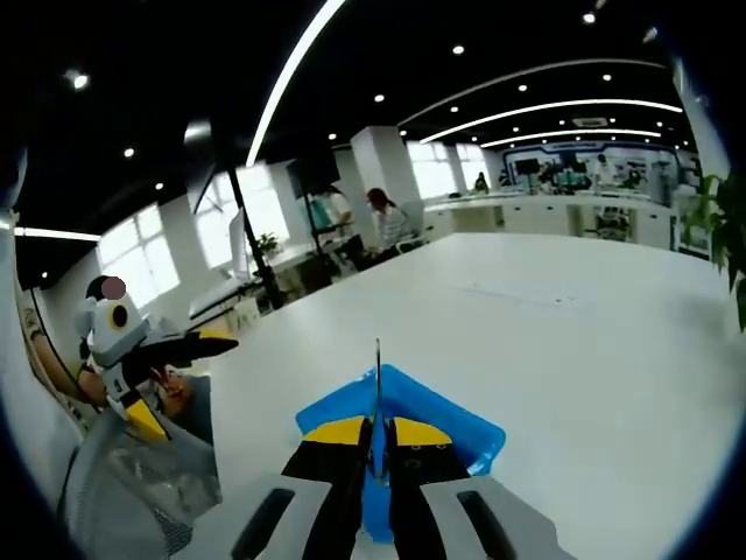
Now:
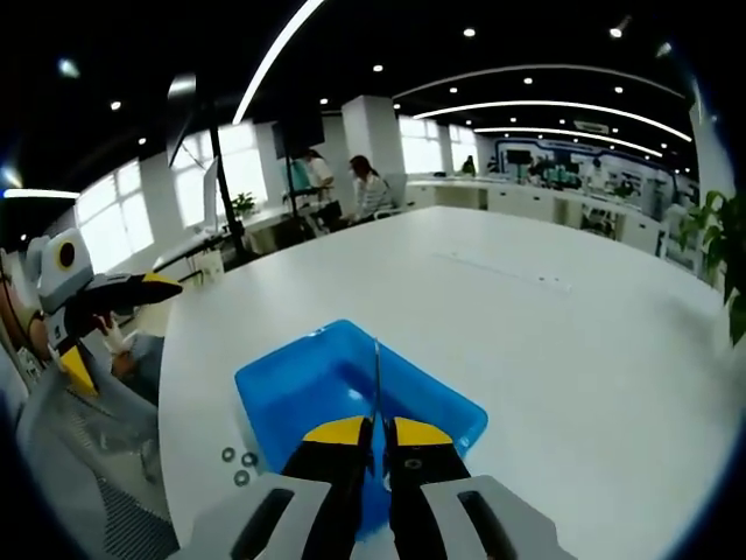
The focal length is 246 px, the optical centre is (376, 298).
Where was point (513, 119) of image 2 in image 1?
[515, 129]
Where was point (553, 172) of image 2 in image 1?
[562, 176]
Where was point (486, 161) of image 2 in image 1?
[497, 175]
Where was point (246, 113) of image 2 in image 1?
[259, 155]
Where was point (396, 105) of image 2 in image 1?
[402, 132]
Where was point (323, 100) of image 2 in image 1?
[331, 136]
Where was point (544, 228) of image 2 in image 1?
[559, 242]
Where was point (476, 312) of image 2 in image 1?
[498, 341]
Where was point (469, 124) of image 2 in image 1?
[474, 140]
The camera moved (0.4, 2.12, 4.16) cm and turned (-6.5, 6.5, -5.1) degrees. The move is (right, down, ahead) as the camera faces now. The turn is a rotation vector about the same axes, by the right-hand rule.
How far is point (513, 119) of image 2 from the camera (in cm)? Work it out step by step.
In image 1: (515, 129)
Lens distortion: too large to triangulate
Depth ~ 388.4 cm
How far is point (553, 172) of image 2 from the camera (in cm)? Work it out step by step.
In image 1: (562, 176)
Lens distortion: too large to triangulate
Depth ~ 345.8 cm
